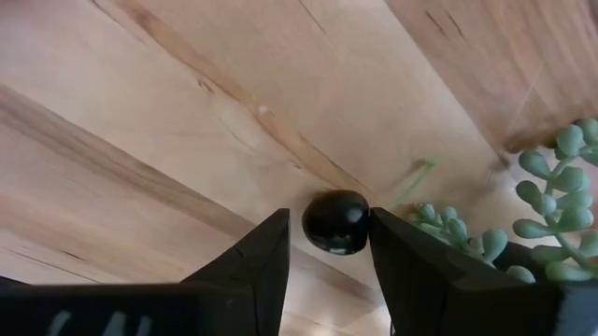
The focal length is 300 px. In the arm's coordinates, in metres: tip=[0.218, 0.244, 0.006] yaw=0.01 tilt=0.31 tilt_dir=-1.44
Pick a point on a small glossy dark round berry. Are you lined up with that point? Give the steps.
Small glossy dark round berry: pixel (334, 219)
Where the gripper would land: (333, 216)
Error right in the image ≈ 0.001 m
Error up in the image ≈ -0.001 m
Image right, in the arm's axes = (cos(yaw), sin(yaw)) = (cos(0.01), sin(0.01)) = (1.000, 0.010)
Image up, in the arm's axes = (-sin(yaw), cos(yaw)) = (-0.010, 1.000)
Move = error right * image right + error up * image up = 0.001 * (1.000, 0.010) + (-0.001) * (-0.010, 1.000) = (0.001, -0.001) m
Target = tip + move = (0.218, 0.244) + (0.001, -0.001) = (0.219, 0.243) m
Distance to move = sqrt(0.001^2 + (-0.001)^2) = 0.001 m
Lined up (within 0.02 m)? 0.001 < 0.02, so yes
